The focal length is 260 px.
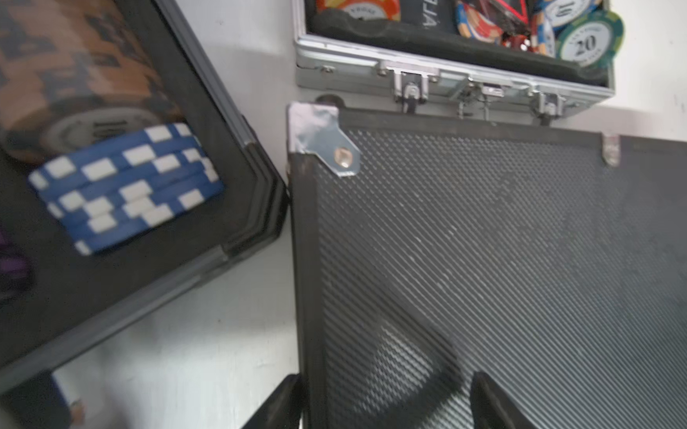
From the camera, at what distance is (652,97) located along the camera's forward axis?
9.49 inches

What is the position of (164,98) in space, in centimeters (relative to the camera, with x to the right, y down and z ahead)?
(-5.8, -3.5, 9.0)

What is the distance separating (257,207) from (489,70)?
0.14 meters

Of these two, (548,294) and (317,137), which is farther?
(548,294)

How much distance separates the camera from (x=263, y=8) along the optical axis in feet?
0.48

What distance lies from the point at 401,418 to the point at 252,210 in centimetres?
8.1

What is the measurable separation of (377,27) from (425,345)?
0.13 metres

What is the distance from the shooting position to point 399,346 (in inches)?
3.41

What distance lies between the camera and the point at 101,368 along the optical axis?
0.386 feet

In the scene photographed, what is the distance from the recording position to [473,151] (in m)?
0.10

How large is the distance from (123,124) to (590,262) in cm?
19.1

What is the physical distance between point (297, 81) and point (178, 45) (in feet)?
0.20

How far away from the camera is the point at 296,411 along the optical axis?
85 millimetres

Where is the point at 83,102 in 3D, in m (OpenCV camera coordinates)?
(-0.070, -0.028, 0.076)

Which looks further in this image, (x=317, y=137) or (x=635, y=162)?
(x=635, y=162)

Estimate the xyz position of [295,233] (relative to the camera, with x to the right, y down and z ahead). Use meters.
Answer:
(-0.014, 0.006, 0.083)

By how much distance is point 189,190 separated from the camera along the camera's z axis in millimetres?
83

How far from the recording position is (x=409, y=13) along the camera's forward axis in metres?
0.16

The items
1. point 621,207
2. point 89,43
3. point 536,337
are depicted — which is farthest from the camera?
point 621,207

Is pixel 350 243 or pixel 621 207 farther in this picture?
pixel 621 207

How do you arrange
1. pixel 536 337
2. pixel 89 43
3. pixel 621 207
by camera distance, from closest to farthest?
pixel 89 43, pixel 536 337, pixel 621 207

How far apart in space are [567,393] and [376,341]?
9.4 centimetres

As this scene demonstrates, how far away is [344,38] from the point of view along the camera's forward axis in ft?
0.39
